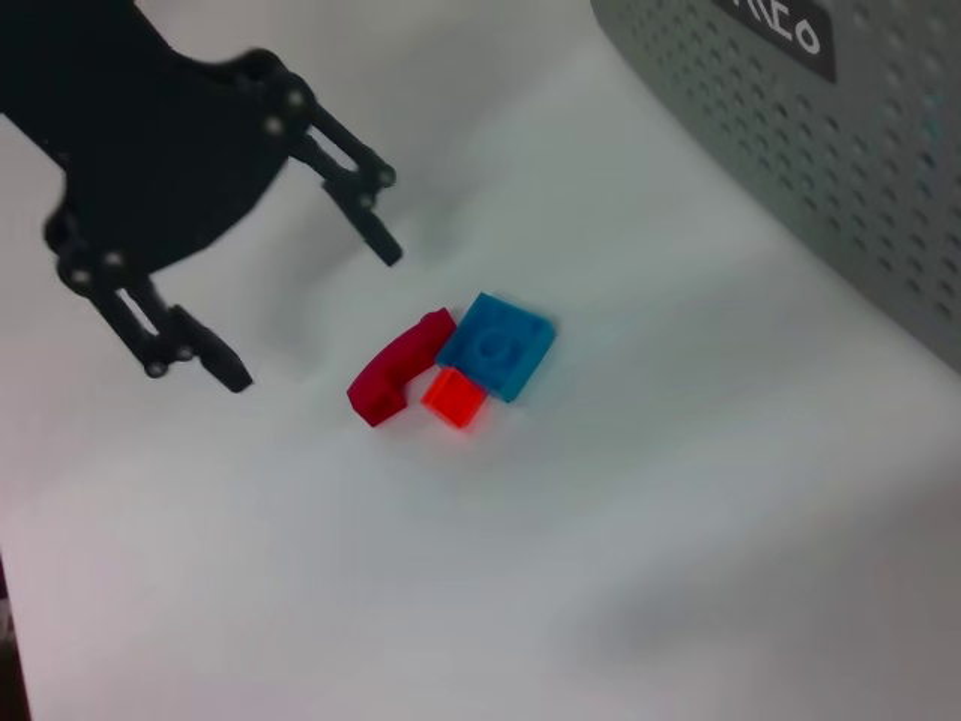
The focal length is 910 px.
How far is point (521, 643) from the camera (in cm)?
28.2
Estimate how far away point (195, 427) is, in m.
0.372
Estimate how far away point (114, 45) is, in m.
0.219
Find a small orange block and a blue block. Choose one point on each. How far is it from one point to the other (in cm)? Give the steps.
Small orange block: at (455, 397), depth ≈ 32.2 cm
Blue block: at (499, 344), depth ≈ 32.7 cm
Gap in the image plane ≈ 2.4 cm
Depth gap = 32.7 − 32.2 = 0.5 cm
Straight-line distance = √(gap in the image plane² + depth gap²) = √(2.4² + 0.5²) = 2.5 cm
